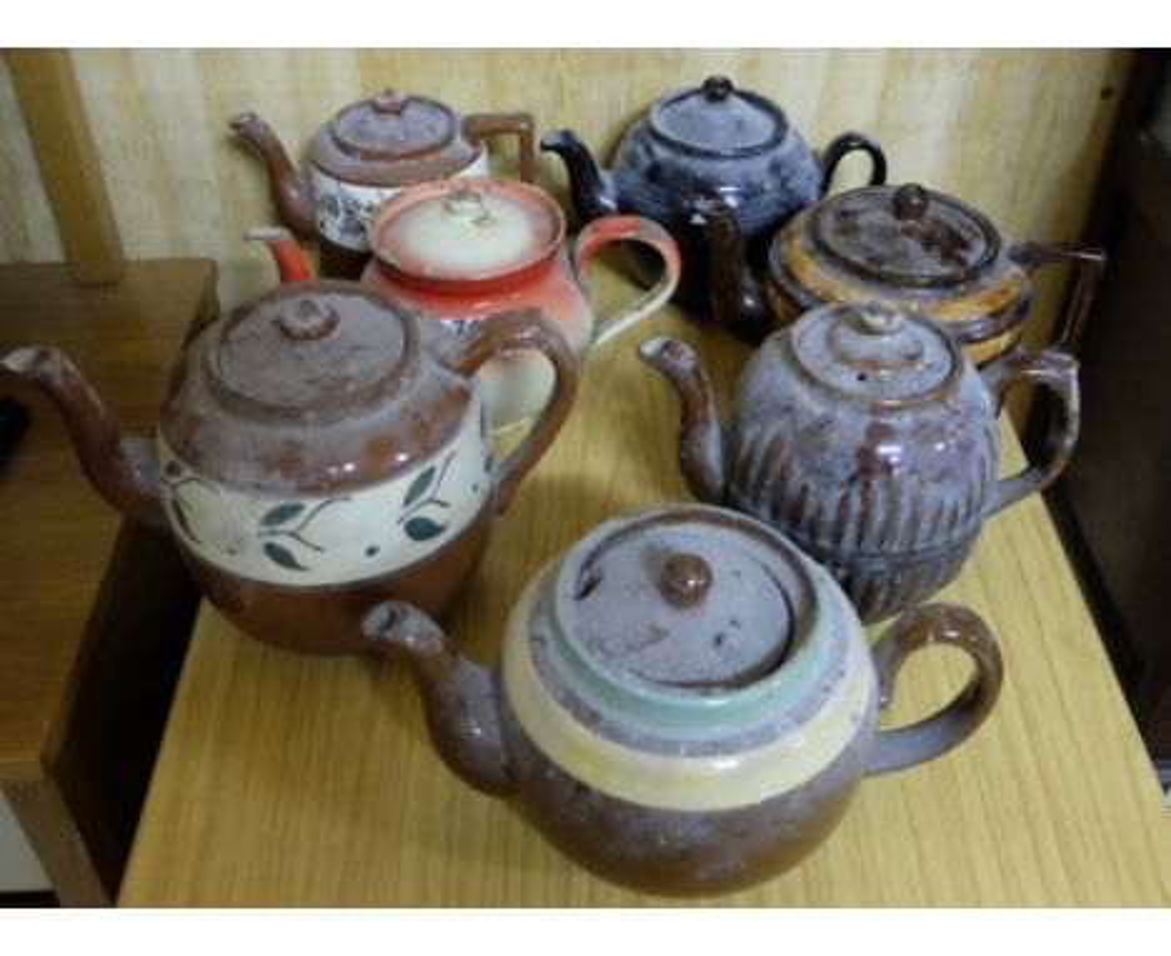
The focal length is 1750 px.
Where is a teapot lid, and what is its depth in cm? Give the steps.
Location: (679, 601)
Edge pixels: (559, 586), (791, 614)
Size in the image = √((791 − 559)² + (614 − 586)²) = 234 px
Physical size ≈ 9.0 cm
Distance = focal length × physical size / size in the image = 1750 × 9.0 / 234 = 67.3 cm
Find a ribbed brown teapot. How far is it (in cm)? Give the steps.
Location: (866, 444)
Edge pixels: (686, 424), (1062, 464)
Size in the image = √((1062 − 686)² + (464 − 424)²) = 378 px
Physical size ≈ 16.8 cm
Distance = focal length × physical size / size in the image = 1750 × 16.8 / 378 = 77.8 cm
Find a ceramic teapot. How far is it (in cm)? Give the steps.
Location: (686, 701)
Edge pixels: (426, 701), (997, 691)
Size in the image = √((997 − 426)² + (701 − 691)²) = 571 px
Physical size ≈ 21.9 cm
Distance = focal length × physical size / size in the image = 1750 × 21.9 / 571 = 67.1 cm
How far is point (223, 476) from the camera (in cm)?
71.9
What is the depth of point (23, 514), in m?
0.957
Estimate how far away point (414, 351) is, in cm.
74.2
